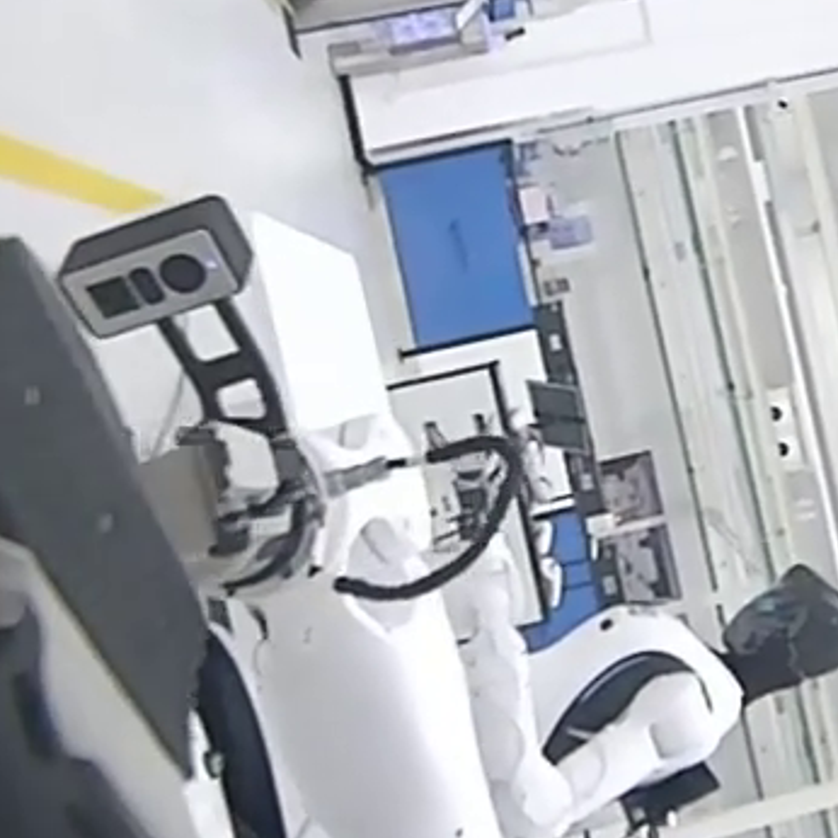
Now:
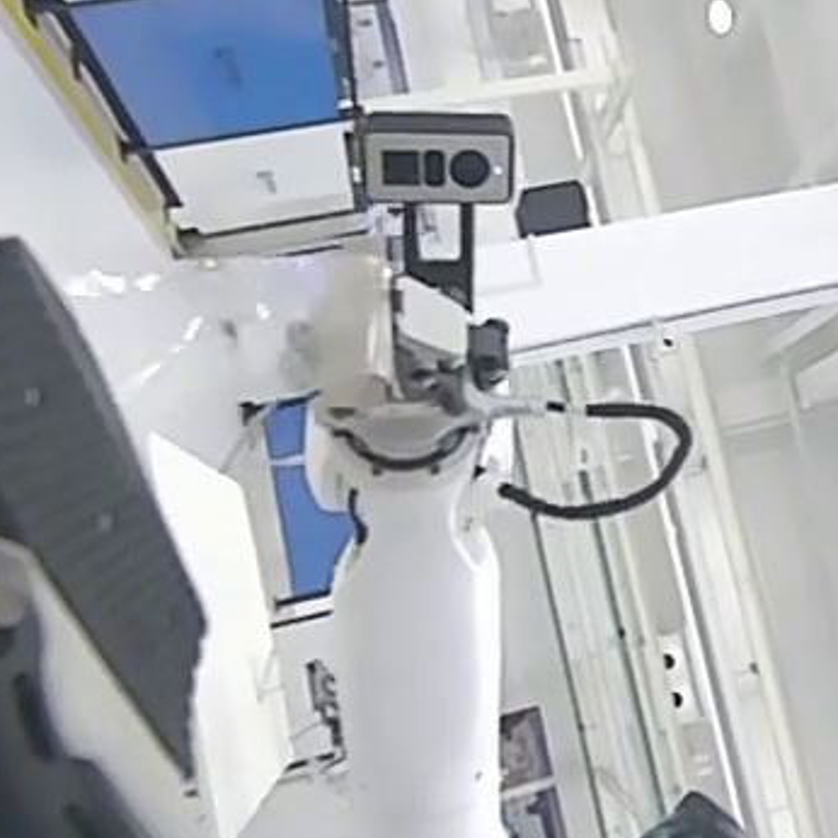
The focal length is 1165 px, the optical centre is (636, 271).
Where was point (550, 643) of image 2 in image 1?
[661, 391]
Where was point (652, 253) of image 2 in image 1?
[767, 11]
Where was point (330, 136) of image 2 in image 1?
out of view
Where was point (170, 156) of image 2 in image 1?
out of view
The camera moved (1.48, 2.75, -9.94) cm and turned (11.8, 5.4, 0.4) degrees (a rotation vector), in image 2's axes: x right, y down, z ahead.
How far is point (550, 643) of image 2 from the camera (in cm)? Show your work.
Same point in image 1: (661, 391)
Lens distortion: small
With the camera's turn undone = (661, 391) rotated by (-11.8, -5.4, -0.4) degrees = (551, 643)
Shift in x = 551 − 550 = 1 px, too small to triangulate
Depth ≈ 717.5 cm
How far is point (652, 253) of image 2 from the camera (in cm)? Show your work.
Same point in image 1: (767, 11)
Lens distortion: small
With the camera's turn undone = (767, 11) rotated by (-11.8, -5.4, -0.4) degrees = (654, 256)
Shift in y = 256 − 253 = 3 px, too small to triangulate
Depth ≈ 646.6 cm
